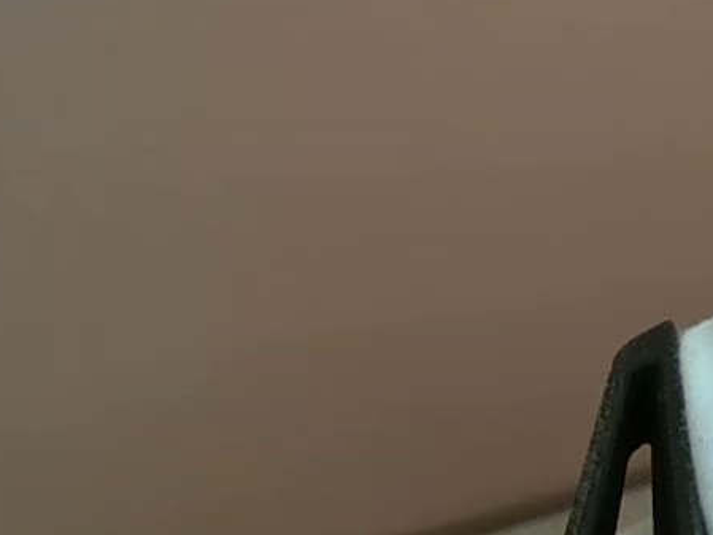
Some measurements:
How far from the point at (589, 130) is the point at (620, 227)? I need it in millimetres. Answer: 148 millimetres
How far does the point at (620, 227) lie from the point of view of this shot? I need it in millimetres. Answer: 1176 millimetres
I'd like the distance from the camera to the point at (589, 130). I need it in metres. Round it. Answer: 1.08 metres
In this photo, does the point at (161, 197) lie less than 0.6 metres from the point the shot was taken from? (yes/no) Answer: no
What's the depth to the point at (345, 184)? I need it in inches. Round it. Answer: 39 inches
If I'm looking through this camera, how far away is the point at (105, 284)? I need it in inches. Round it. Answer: 37 inches
